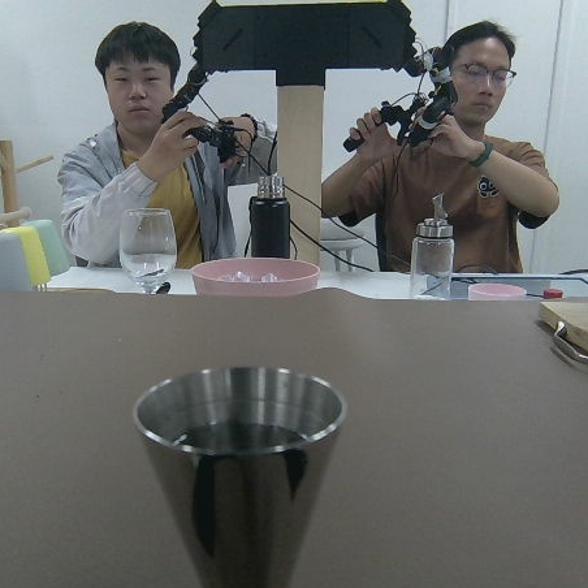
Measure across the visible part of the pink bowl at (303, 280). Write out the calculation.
Real size ≈ 18.0 cm
Edges: (193, 277), (318, 277)
Size in the image = 318 − 193 = 125 px
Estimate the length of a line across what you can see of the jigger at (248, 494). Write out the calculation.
Real size ≈ 3.6 cm
Edges: (150, 461), (308, 514)
Size in the image = √((308 − 150)² + (514 − 461)²) = 167 px
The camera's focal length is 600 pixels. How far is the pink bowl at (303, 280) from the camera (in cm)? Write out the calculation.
Depth = focal length × real size / size in the image = 600 × 18.0 / 125 = 86.4 cm
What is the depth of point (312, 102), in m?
1.226
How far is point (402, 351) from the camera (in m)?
0.524
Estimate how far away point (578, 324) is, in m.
0.540
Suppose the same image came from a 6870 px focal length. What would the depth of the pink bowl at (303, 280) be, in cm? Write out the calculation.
Depth = focal length × real size / size in the image = 6870 × 18.0 / 125 = 989.3 cm
